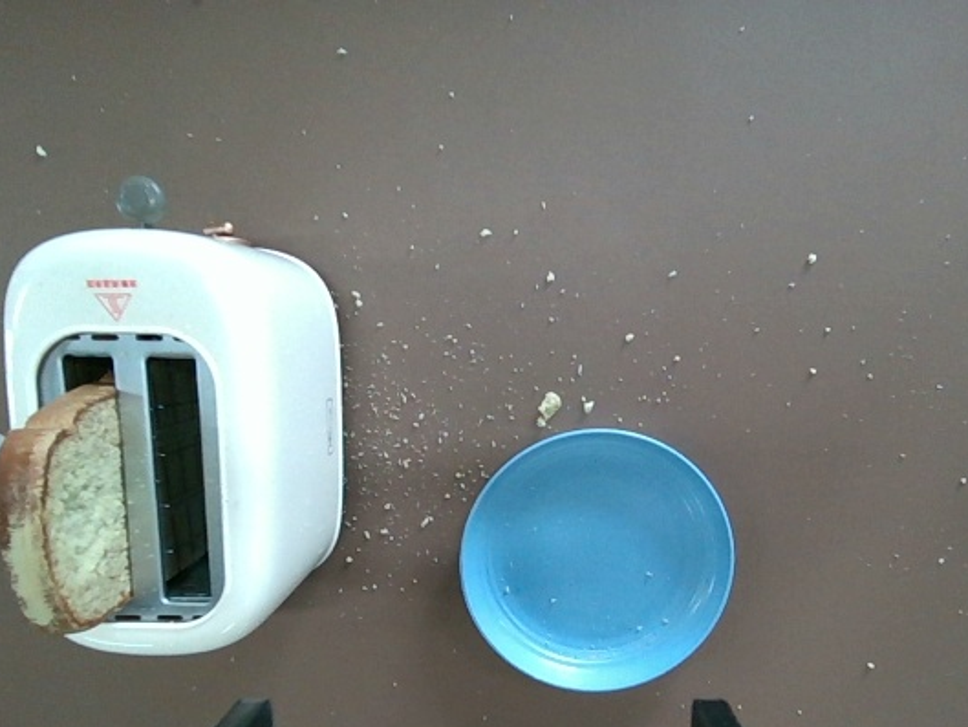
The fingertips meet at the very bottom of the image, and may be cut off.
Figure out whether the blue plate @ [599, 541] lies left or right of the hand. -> Right.
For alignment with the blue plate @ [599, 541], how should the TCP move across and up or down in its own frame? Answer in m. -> 0.06 m to the right; 0.04 m down.
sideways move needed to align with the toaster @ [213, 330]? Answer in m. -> 0.14 m to the left.
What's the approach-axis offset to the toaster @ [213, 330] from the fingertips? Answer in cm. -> 19 cm.
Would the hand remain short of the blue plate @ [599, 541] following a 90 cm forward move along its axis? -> No.
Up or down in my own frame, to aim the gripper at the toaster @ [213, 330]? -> Up.
